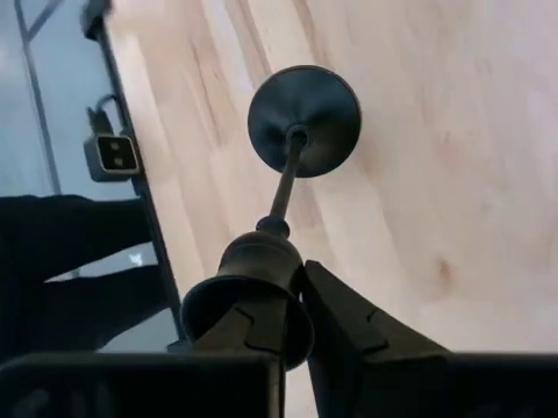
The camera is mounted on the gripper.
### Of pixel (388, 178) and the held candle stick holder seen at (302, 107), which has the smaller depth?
held candle stick holder seen at (302, 107)

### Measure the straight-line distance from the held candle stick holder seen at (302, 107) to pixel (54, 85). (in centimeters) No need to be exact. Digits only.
234

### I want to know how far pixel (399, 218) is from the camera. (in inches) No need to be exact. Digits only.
11

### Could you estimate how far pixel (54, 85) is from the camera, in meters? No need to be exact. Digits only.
2.05

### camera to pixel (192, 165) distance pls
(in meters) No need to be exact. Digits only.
0.37

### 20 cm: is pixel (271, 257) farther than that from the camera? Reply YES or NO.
NO.

